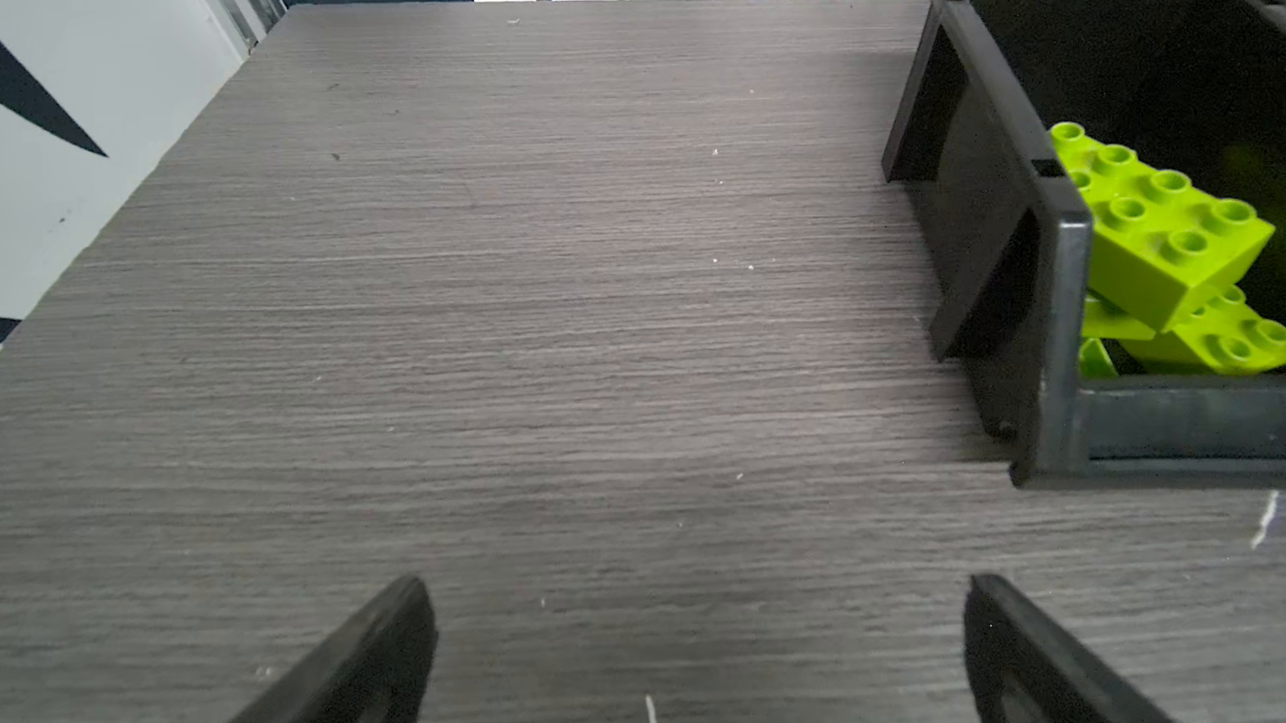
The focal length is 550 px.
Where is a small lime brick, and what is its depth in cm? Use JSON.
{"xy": [1177, 242], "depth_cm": 14.9}
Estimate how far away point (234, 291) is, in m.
0.223
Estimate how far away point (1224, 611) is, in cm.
15.0
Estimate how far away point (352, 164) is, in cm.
27.3
